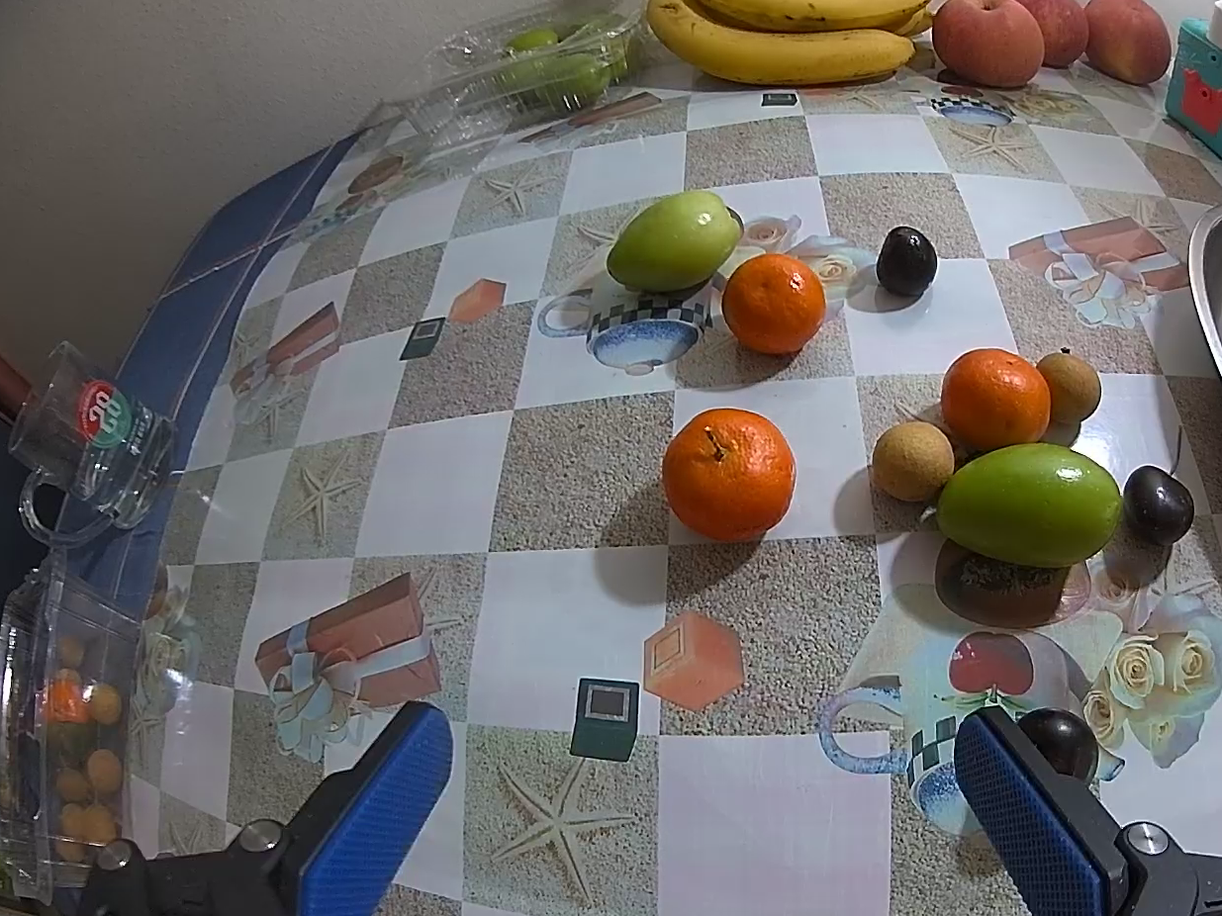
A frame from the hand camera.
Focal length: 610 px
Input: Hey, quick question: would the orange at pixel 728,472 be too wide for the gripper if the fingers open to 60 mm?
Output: no
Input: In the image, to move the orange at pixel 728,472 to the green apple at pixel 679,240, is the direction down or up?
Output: up
